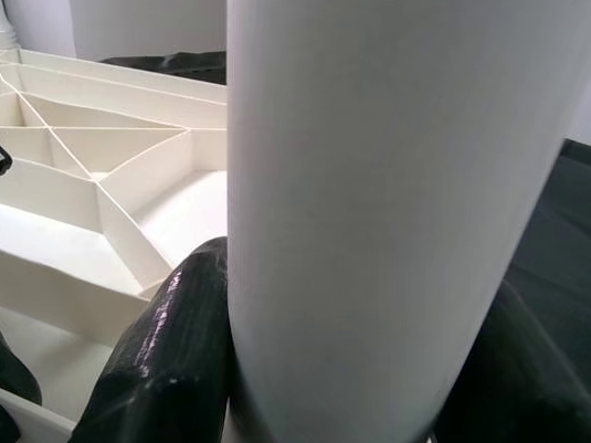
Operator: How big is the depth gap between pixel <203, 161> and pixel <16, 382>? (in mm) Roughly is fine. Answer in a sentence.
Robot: The difference in camera distance, pixel <203, 161> minus pixel <16, 382>, is 227 mm.
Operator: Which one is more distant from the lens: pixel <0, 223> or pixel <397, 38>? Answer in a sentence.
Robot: Between pixel <0, 223> and pixel <397, 38>, the one lying at greater depth is pixel <0, 223>.
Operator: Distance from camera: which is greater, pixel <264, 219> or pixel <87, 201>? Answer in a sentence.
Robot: Seen from the camera, of pixel <264, 219> and pixel <87, 201> the further one is pixel <87, 201>.
